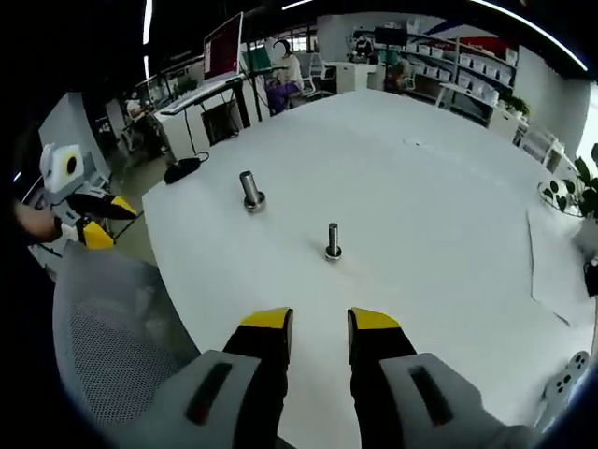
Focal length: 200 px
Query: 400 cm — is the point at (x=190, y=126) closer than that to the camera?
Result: yes
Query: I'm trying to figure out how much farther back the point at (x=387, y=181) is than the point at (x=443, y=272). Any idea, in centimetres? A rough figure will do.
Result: 12 cm
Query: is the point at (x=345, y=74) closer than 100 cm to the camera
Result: no
